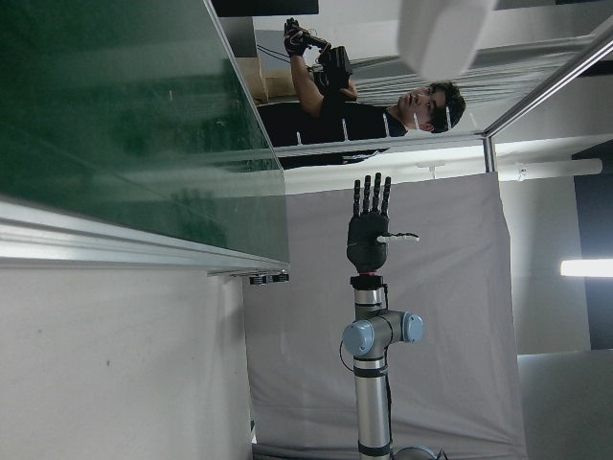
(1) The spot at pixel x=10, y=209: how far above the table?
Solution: Its height is 0.000 metres.
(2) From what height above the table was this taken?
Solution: The camera is at 0.105 metres.
